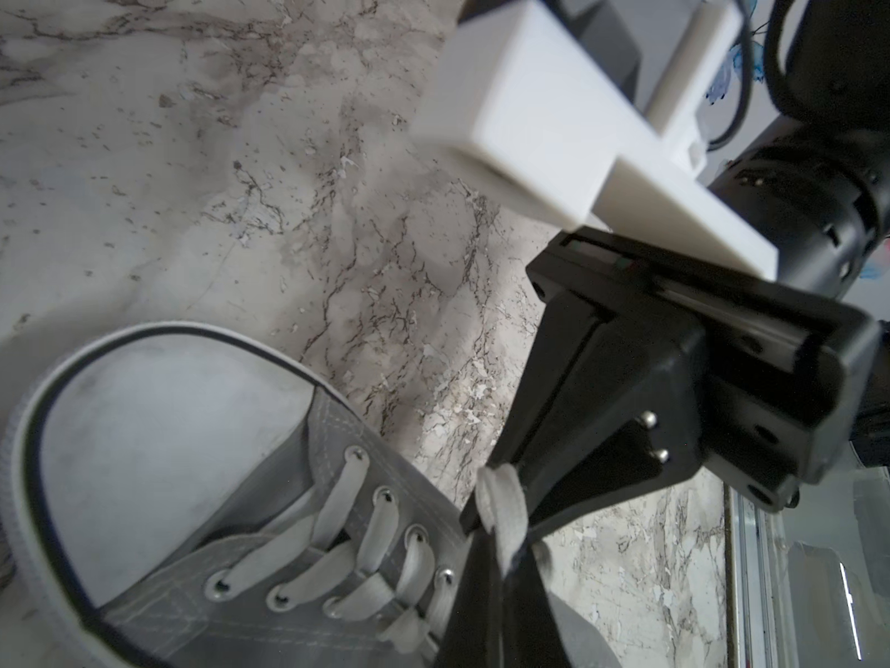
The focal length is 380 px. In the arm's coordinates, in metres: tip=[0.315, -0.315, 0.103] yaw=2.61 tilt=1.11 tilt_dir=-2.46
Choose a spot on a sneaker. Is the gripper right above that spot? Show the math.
Sneaker: at (222, 527)
Spot straight below the gripper: (431, 557)
Gap right in the picture: about -0.059 m
Gap up in the picture: about 0.006 m
Picture right, in the arm's axes = (cos(yaw), sin(yaw)) = (cos(2.61), sin(2.61)) = (-0.862, 0.507)
Picture up, in the arm's axes = (-sin(yaw), cos(yaw)) = (-0.507, -0.862)
Move = gap right * picture right + gap up * picture up = -0.059 * (-0.862, 0.507) + 0.006 * (-0.507, -0.862) = (0.048, -0.035) m
New position = tip + move = (0.315, -0.315) + (0.048, -0.035) = (0.363, -0.350) m
Length of the move = sqrt(0.048^2 + (-0.035)^2) = 0.059 m
Lined up (within 0.02 m)? 0.059 >= 0.02, so no
